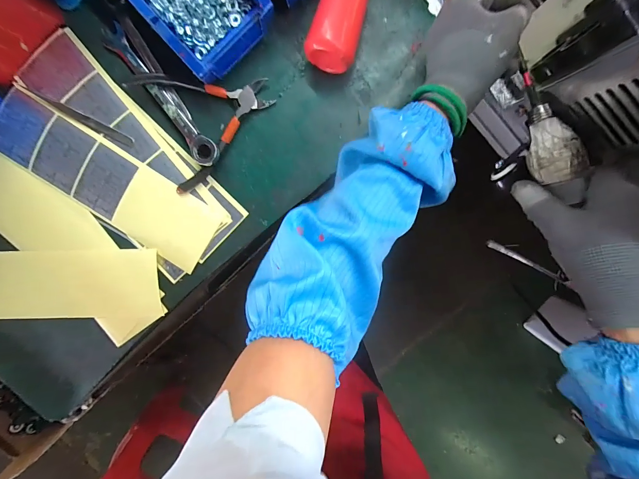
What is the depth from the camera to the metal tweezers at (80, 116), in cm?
33.0
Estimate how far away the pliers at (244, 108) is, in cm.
32.3
